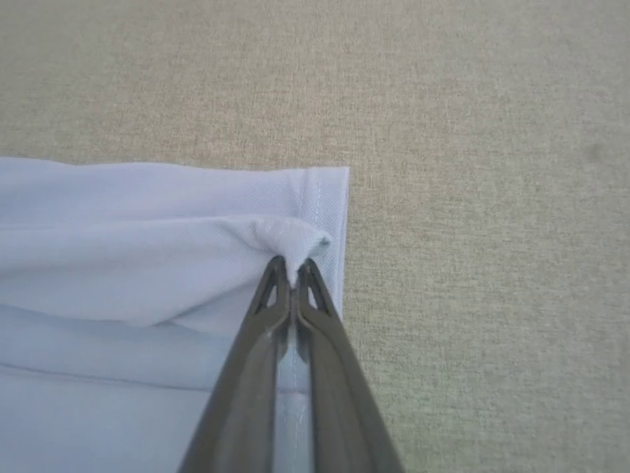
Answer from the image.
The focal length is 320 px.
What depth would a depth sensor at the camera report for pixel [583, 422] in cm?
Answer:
12.6
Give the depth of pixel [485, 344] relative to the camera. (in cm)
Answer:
13.3
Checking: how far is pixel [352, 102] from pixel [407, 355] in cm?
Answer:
12.7
